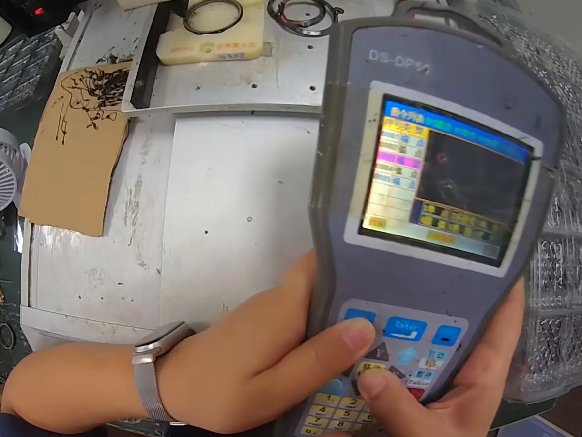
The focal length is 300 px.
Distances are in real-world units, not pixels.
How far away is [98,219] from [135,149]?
0.066 m

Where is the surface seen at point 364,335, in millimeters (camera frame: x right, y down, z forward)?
(32, 47, 116)

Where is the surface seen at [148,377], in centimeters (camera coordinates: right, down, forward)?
(-7.0, 7.9, 12.3)

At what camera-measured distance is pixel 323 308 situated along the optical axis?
122 mm

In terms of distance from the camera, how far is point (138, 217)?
215mm

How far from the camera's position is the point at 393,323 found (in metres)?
0.120

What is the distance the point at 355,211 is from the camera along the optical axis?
10.7 cm

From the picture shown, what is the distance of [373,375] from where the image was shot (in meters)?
0.123

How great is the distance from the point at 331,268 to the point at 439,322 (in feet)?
0.184

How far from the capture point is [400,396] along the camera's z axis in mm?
113

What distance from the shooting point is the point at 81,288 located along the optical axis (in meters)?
0.201

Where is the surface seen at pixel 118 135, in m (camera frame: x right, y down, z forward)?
(-0.140, -0.074, 0.217)

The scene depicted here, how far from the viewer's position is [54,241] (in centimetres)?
20.6

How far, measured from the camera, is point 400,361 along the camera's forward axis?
12.5 centimetres
